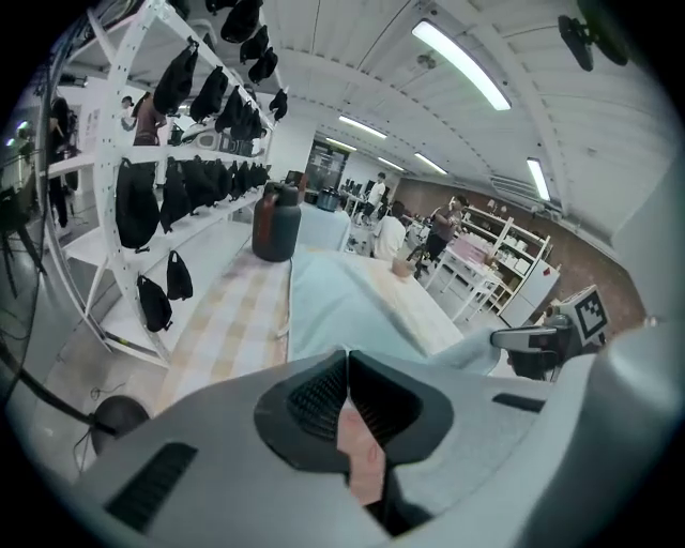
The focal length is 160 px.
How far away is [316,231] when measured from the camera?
183.2 centimetres

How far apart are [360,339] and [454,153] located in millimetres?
4915

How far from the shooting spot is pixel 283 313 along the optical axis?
0.323 m

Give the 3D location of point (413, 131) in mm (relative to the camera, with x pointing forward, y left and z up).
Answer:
(2952, -1656, 3346)

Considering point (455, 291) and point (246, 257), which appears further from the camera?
point (455, 291)

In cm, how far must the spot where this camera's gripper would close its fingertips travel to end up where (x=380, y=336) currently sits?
26.3

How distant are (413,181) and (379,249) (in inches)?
196.87

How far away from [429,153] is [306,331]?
558.2 centimetres

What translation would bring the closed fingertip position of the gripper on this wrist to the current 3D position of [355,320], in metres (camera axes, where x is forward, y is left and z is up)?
(0.256, -0.020, -0.061)

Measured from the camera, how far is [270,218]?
0.355m

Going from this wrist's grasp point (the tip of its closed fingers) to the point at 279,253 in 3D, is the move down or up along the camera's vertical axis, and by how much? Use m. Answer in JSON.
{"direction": "up", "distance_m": 0.107}

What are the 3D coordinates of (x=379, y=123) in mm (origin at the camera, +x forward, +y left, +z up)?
(3245, -908, 3803)

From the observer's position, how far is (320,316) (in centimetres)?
34.3

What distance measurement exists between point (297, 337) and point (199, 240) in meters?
1.833

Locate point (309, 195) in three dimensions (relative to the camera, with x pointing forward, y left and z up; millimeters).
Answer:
(1978, 447, 996)

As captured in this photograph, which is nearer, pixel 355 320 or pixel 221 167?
pixel 355 320

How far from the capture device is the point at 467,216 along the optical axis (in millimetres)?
3936

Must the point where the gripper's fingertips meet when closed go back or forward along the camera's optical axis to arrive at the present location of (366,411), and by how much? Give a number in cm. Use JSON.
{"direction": "back", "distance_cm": 2.7}

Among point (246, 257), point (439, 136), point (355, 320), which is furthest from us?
point (439, 136)

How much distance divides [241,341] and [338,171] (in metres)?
6.491

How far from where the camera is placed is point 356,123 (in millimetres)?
3040

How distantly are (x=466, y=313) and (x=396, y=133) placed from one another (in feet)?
15.080

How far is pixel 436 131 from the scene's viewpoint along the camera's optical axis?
2513 millimetres

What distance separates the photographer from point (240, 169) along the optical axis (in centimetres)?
101.6

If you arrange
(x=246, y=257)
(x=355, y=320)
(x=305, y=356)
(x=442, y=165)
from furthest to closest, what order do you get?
(x=442, y=165)
(x=246, y=257)
(x=355, y=320)
(x=305, y=356)

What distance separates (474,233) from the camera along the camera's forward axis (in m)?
3.695

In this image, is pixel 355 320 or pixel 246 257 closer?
pixel 355 320
